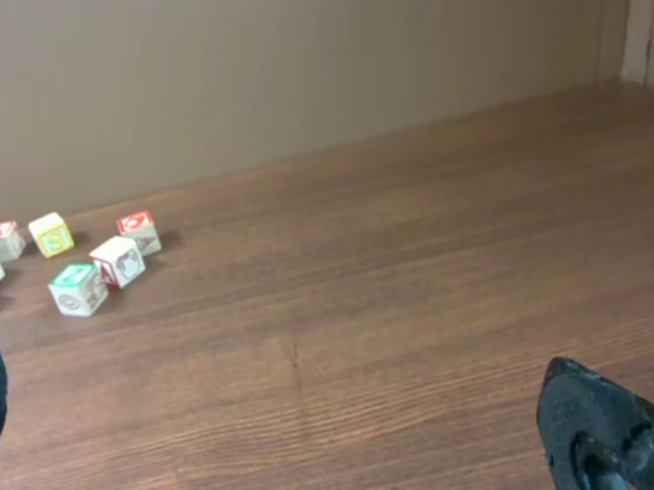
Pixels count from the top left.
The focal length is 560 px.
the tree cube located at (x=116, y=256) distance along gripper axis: 31.8 centimetres.
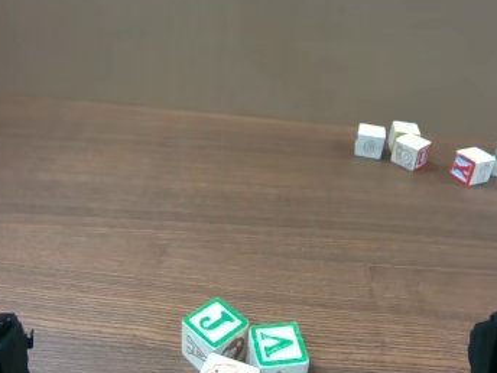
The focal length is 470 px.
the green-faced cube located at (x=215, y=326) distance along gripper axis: 13.8 centimetres.
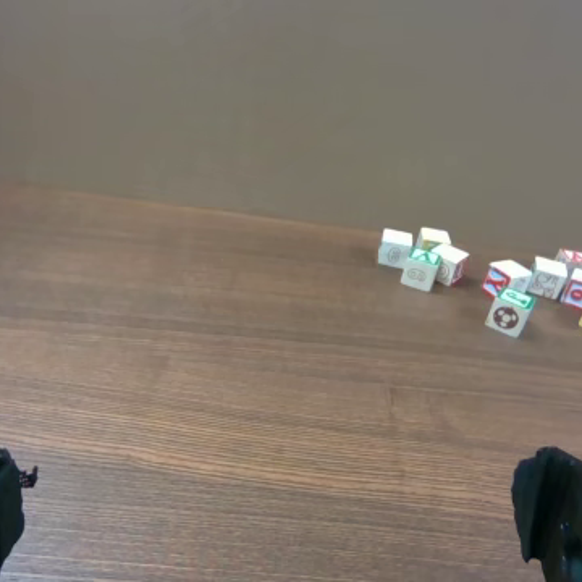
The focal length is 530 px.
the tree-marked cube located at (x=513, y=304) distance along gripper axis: 33.9 centimetres.
